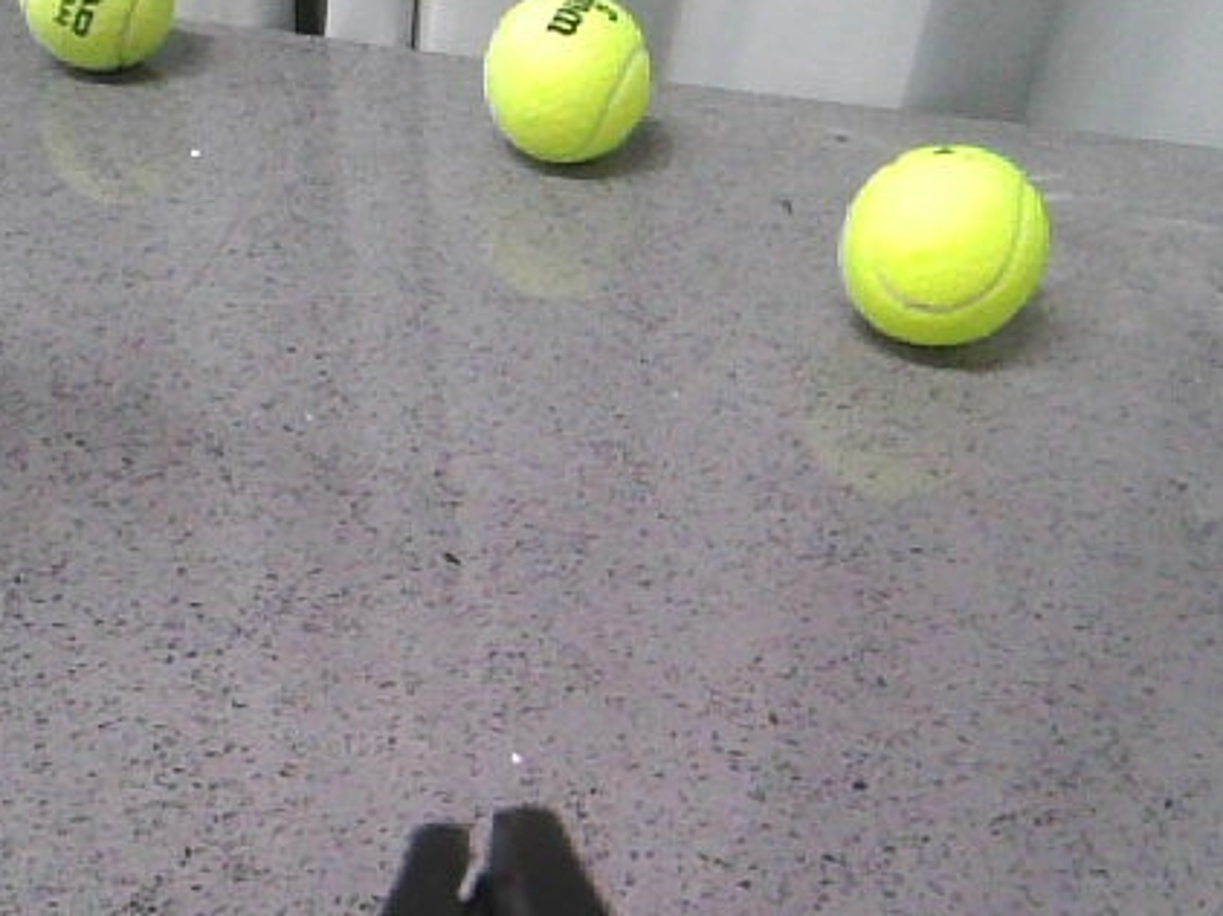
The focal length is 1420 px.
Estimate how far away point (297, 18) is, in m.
0.716
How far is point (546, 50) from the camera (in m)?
0.561
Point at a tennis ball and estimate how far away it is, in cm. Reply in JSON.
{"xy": [566, 53], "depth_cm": 56.0}
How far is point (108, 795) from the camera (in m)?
0.329
